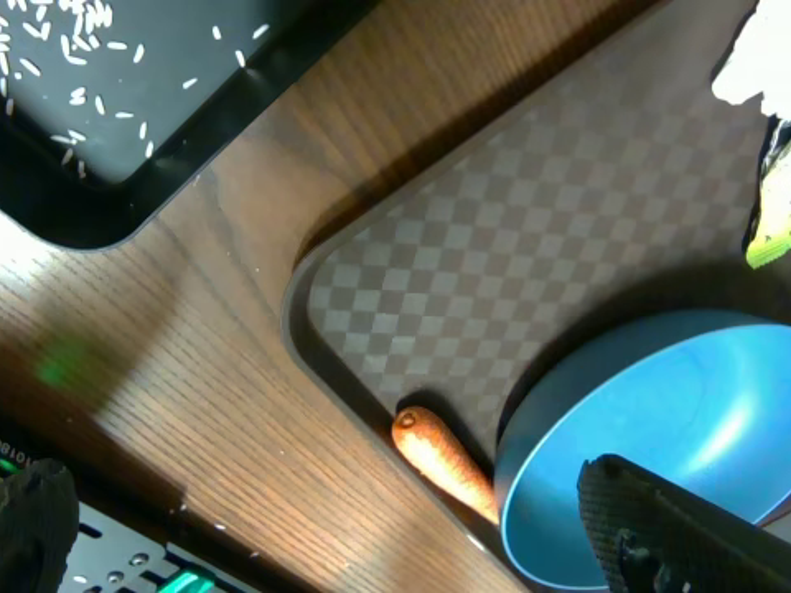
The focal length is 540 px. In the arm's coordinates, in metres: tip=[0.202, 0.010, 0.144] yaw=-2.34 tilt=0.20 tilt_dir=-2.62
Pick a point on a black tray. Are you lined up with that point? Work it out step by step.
Black tray: at (83, 213)
Where the gripper would land: (252, 203)
Error right in the picture ≈ -0.064 m
Error up in the picture ≈ 0.005 m
Picture right, in the arm's axes = (cos(yaw), sin(yaw)) = (cos(-2.34), sin(-2.34)) = (-0.696, -0.718)
Picture up, in the arm's axes = (-sin(yaw), cos(yaw)) = (0.718, -0.696)
Move = error right · picture right + error up · picture up = -0.064 · (-0.696, -0.718) + 0.005 · (0.718, -0.696) = (0.048, 0.042) m
Target = tip + move = (0.202, 0.010) + (0.048, 0.042) = (0.250, 0.052) m
Distance to move = √(0.048² + 0.042²) = 0.064 m
Lined up (within 0.02 m)? 0.064 ≥ 0.02, so no
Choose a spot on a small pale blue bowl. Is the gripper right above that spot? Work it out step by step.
Small pale blue bowl: at (702, 392)
Where the gripper would land: (252, 203)
Error right in the picture ≈ 0.276 m
Error up in the picture ≈ -0.138 m
Picture right, in the arm's axes = (cos(yaw), sin(yaw)) = (cos(-2.34), sin(-2.34)) = (-0.696, -0.718)
Picture up, in the arm's axes = (-sin(yaw), cos(yaw)) = (0.718, -0.696)
Move = error right · picture right + error up · picture up = 0.276 · (-0.696, -0.718) + (-0.138) · (0.718, -0.696) = (-0.291, -0.102) m
Target = tip + move = (0.202, 0.010) + (-0.291, -0.102) = (-0.089, -0.092) m
Distance to move = √((-0.291)² + (-0.102)²) = 0.308 m
Lined up (within 0.02 m)? 0.308 ≥ 0.02, so no
